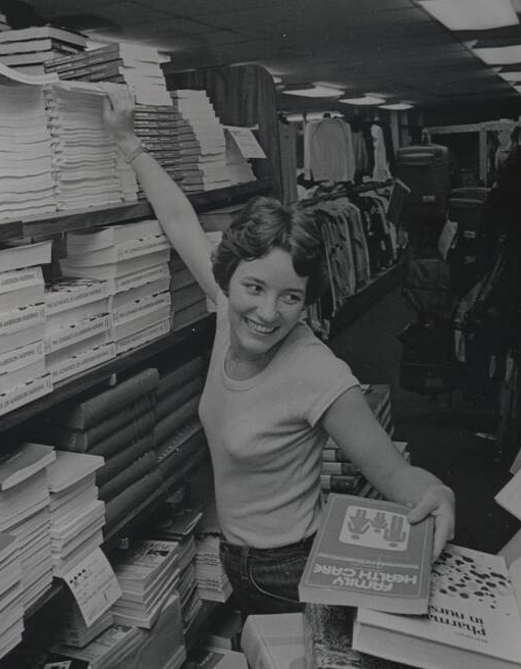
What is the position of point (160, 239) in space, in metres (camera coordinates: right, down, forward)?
(-0.28, -0.27, 2.14)

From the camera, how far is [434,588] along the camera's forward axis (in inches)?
44.5

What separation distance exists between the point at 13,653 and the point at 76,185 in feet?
3.80

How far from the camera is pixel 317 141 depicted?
314 inches

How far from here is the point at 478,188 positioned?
15.4 feet

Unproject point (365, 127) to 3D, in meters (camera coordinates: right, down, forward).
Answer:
(1.30, -2.55, 9.28)

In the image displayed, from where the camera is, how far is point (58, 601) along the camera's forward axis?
6.42 feet

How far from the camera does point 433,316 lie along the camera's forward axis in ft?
15.6

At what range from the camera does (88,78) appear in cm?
195

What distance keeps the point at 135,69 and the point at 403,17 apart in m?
2.18

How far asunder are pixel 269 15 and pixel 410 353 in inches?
82.4

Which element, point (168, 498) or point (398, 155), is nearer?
point (168, 498)

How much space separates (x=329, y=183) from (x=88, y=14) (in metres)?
4.89

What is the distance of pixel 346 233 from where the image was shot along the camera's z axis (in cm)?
731

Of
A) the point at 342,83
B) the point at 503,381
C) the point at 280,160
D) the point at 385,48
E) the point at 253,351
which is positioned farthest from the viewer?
the point at 342,83

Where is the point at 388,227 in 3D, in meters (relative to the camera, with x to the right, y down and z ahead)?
(1.63, -1.35, 9.49)

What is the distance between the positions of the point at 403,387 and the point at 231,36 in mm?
2286

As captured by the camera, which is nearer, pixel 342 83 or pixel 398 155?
pixel 398 155

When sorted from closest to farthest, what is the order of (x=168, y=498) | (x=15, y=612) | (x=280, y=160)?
(x=15, y=612) → (x=168, y=498) → (x=280, y=160)

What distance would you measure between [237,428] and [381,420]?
108 centimetres

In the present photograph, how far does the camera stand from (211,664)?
103 inches

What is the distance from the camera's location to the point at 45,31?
1.93 m

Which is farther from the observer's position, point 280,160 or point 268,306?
point 280,160
